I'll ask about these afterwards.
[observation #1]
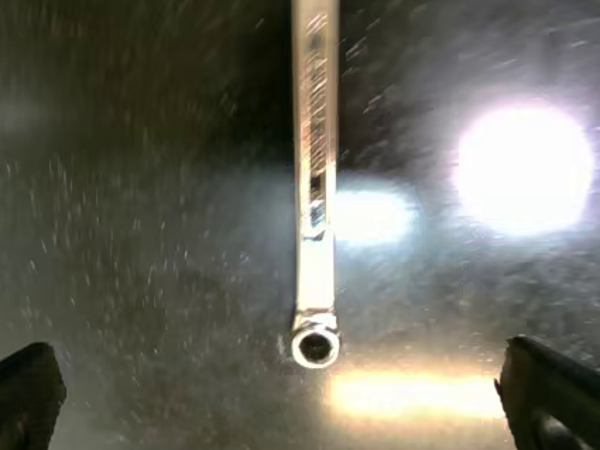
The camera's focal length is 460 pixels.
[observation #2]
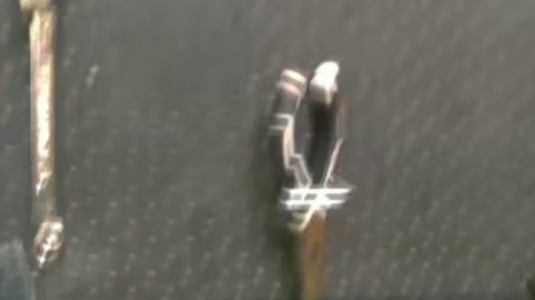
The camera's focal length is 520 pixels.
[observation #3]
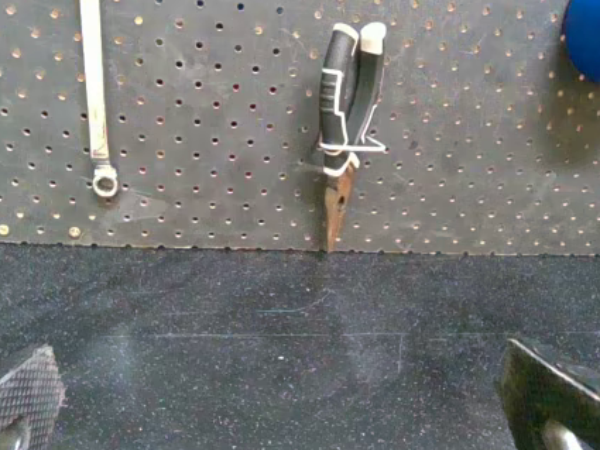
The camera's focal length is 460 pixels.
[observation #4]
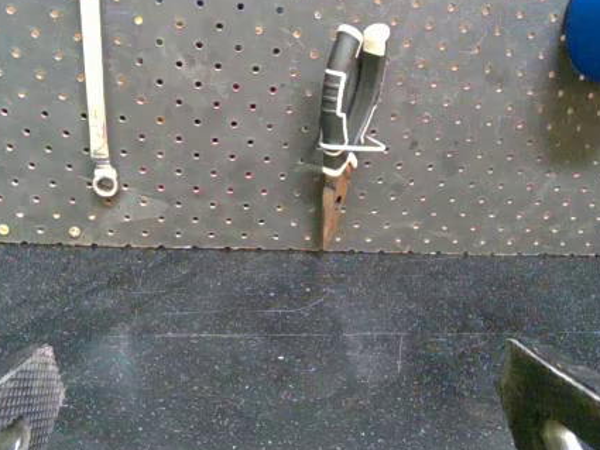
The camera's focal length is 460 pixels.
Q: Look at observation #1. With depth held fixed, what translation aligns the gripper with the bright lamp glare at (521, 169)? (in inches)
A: Right: 3.0 inches, up: 0.7 inches
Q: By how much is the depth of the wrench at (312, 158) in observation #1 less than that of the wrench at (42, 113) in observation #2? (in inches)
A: 6.9 inches
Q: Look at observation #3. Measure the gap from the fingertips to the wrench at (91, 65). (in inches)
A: Approx. 10.3 inches
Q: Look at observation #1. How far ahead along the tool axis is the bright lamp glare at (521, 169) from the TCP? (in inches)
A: Approx. 2.8 inches
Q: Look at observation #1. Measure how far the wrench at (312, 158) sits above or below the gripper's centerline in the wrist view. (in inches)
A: Up: 0.8 inches
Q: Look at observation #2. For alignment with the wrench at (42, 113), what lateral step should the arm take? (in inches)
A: Left: 6.1 inches
